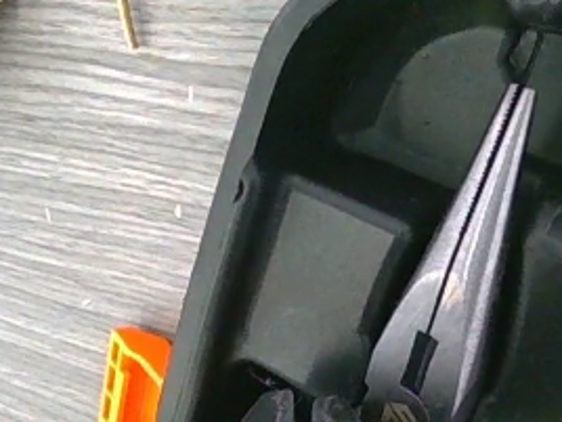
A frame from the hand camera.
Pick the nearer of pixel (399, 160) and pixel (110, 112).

pixel (399, 160)

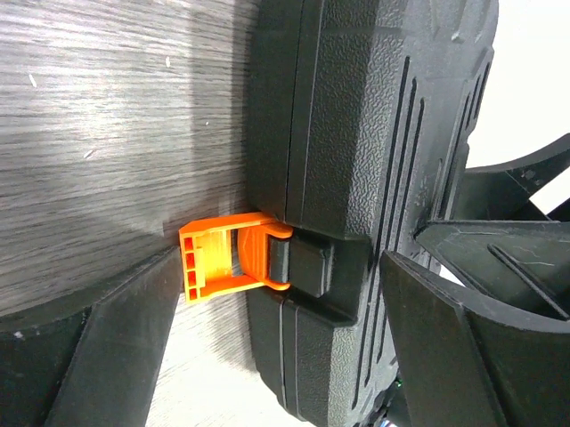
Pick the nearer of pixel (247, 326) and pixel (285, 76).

pixel (285, 76)

